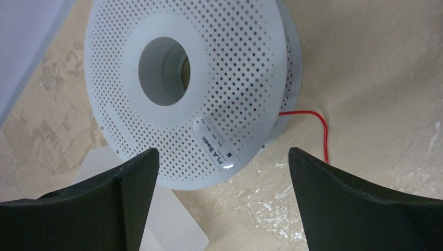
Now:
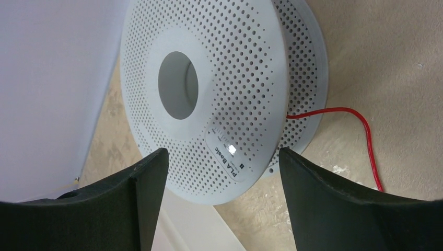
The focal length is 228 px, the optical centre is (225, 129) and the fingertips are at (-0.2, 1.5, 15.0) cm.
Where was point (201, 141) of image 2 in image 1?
[187, 129]
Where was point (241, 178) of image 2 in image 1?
[226, 166]
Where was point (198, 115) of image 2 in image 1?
[187, 104]
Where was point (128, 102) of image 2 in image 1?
[93, 79]
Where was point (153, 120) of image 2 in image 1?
[127, 103]
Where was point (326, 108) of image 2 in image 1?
[296, 110]
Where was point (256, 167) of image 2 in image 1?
[244, 156]
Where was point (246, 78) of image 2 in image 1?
[246, 76]
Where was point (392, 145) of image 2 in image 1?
[340, 144]
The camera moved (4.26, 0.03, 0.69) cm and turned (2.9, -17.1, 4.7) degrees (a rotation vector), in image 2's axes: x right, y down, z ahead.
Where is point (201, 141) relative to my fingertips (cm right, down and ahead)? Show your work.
Match in image 1: (187, 129)
Lens distortion: small
With the camera's turn undone = (187, 129) rotated by (-2.9, 17.1, -4.7) degrees = (256, 141)
Disparity in x = 256 - 201 = 55 px
Pixels from centre = 256 - 225 = 31 px
Depth = (focal length * move right - pixels from centre * move ahead) / disparity = (228 * 4.26 - 31 * 0.69) / 55 = (971.28 - 21.39) / 55 = 949.89 / 55 = 17.3 cm
Right of the camera = (x - centre x) * depth / focal length = (201 - 225) * 17.3 / 228 = -1.8 cm
Down from the camera = (y - centre y) * depth / focal length = (141 - 129) * 17.3 / 228 = 0.9 cm
Offset = (right, down, depth) - fingertips = (-1.8, 0.9, 17.3) - (-0.2, 1.5, 15.0) = (-1.6, -0.6, 2.3) cm
Between the fingers? no
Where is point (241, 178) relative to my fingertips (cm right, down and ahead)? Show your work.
Match in image 1: (226, 166)
Lens distortion: small
With the camera's turn undone = (226, 166) rotated by (-2.9, 17.1, -4.7) degrees = (300, 177)
Disparity in x = 300 - 241 = 59 px
Pixels from centre = 300 - 225 = 75 px
Depth = (focal length * move right - pixels from centre * move ahead) / disparity = (228 * 4.26 - 75 * 0.69) / 59 = (971.28 - 51.75) / 59 = 919.53 / 59 = 15.6 cm
Right of the camera = (x - centre x) * depth / focal length = (241 - 225) * 15.6 / 228 = 1.1 cm
Down from the camera = (y - centre y) * depth / focal length = (178 - 129) * 15.6 / 228 = 3.4 cm
Offset = (right, down, depth) - fingertips = (1.1, 3.4, 15.6) - (-0.2, 1.5, 15.0) = (1.3, 1.9, 0.6) cm
Between the fingers? maybe
